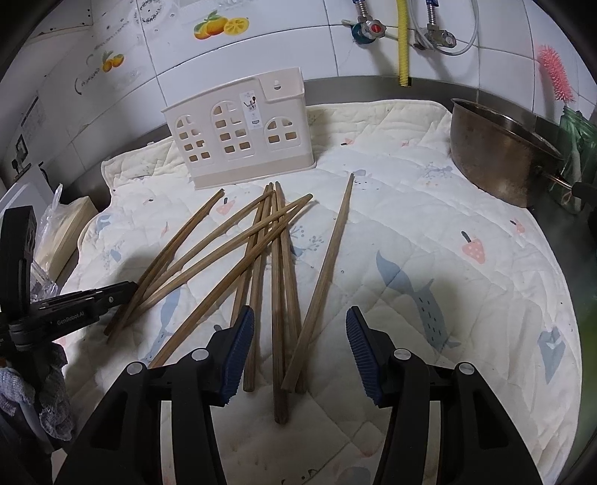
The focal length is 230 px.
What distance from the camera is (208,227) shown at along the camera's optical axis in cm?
25.2

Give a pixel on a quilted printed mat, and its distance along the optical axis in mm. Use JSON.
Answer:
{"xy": [429, 239], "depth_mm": 178}

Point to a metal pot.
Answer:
(504,153)

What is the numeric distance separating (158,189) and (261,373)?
39.7 centimetres

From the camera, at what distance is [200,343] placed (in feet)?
0.50

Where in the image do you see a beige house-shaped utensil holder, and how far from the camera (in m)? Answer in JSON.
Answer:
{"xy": [239, 131], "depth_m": 0.257}

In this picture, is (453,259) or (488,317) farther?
(453,259)

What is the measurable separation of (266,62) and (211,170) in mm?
224

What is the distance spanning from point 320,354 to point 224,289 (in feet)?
0.31

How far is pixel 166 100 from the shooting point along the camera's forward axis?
323mm

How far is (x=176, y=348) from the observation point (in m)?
0.15

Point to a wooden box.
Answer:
(67, 231)

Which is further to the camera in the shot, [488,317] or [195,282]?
[195,282]

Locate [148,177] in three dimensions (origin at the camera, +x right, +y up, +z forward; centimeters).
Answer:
(-31.5, 16.1, 39.1)

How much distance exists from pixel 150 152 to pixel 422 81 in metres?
0.54

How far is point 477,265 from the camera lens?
149mm

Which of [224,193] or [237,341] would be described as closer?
[237,341]

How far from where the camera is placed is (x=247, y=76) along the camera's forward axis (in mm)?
313

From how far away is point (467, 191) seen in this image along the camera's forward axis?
0.707ft

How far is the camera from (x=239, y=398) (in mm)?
120

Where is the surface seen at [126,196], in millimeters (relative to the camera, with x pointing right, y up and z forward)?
(-365, 122, 380)
